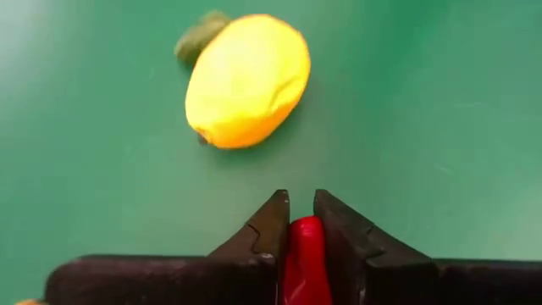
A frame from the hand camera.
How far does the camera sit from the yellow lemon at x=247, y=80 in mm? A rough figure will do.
approx. 106 mm
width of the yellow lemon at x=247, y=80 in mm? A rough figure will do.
approx. 61 mm
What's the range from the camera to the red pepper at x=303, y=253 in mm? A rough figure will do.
approx. 88 mm
